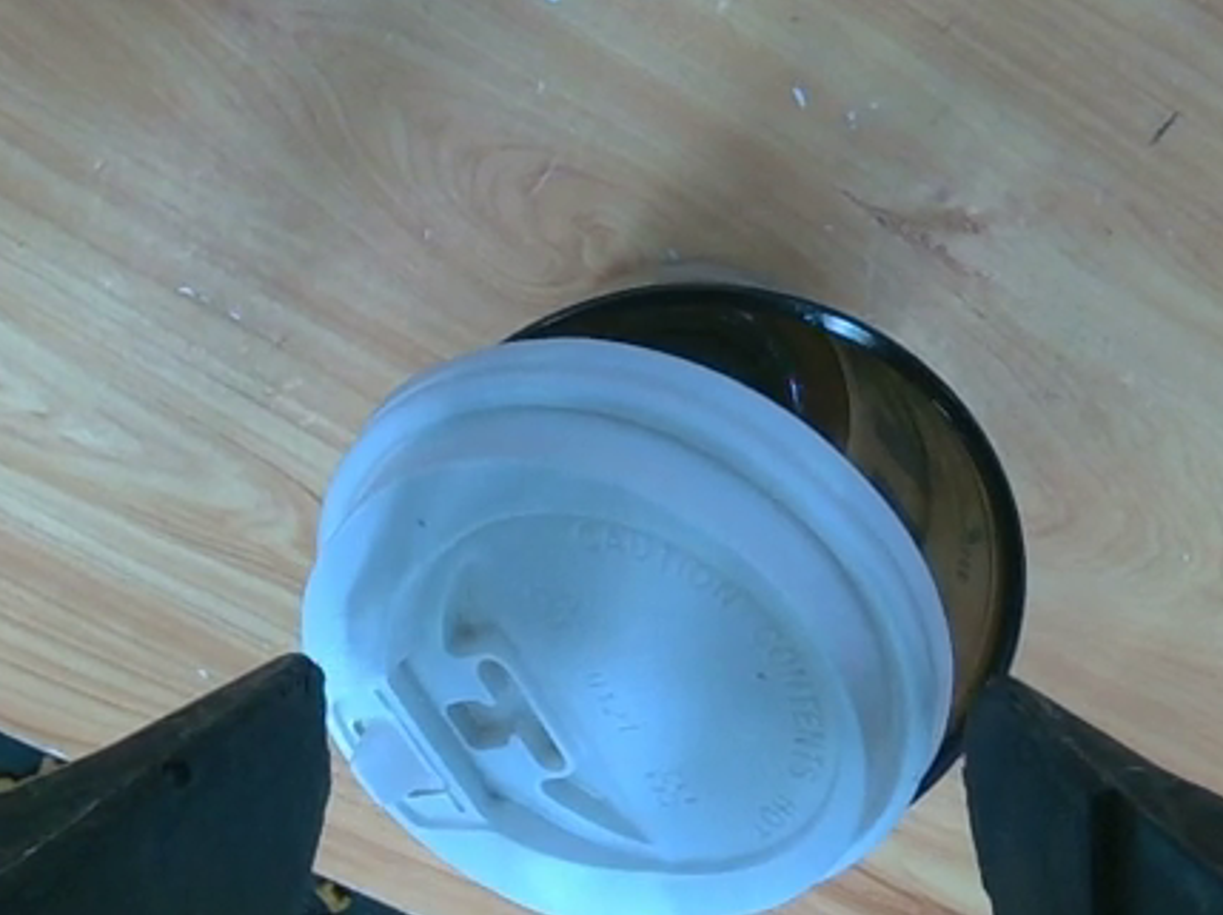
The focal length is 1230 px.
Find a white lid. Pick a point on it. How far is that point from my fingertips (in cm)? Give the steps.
Where the fingertips would meet: pixel (643, 686), depth ≈ 14.9 cm
White lid: pixel (625, 628), depth ≈ 14.7 cm
Ahead = object depth - fingertip depth = 14.7 - 14.9 = -0.2 cm
Right of the fingertips ≈ -0.2 cm
Down from the fingertips ≈ -0.7 cm
Total distance = sqrt(ahead^2 + right^2 + down^2) = sqrt((-0.2)^2 + (-0.2)^2 + (-0.7)^2) = 0.8 cm
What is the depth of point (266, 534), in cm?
26.3
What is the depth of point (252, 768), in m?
0.122
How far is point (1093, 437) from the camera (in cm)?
25.6
